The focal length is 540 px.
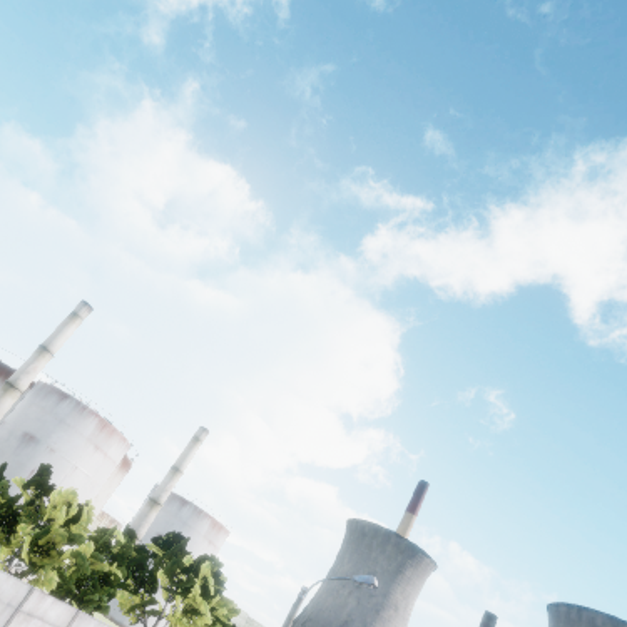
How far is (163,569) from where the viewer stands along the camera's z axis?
3365cm

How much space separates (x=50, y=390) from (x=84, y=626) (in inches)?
1517

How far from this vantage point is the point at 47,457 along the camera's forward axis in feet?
170

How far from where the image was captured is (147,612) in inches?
1338

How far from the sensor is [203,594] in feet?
107

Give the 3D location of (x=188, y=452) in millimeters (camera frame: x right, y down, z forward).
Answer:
(-16873, 18629, 67681)

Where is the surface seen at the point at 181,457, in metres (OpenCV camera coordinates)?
(-17.68, 19.21, 67.31)

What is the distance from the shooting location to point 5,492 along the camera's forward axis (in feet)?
76.2

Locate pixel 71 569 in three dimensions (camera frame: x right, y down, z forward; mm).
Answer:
(-12061, 12720, 24409)

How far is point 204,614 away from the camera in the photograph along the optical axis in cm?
3128

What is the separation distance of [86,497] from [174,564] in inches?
1148

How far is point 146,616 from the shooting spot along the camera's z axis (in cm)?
3156

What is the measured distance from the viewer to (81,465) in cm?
5380

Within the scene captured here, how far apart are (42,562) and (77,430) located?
36.0 metres

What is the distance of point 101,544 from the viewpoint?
94.0ft
